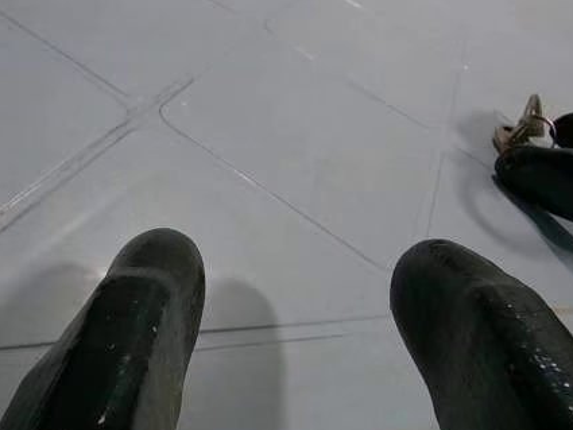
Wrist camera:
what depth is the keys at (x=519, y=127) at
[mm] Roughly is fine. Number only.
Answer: 292
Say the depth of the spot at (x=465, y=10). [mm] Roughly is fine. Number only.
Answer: 456
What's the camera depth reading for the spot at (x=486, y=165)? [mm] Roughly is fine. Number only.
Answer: 261
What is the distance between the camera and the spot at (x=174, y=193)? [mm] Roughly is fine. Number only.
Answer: 171
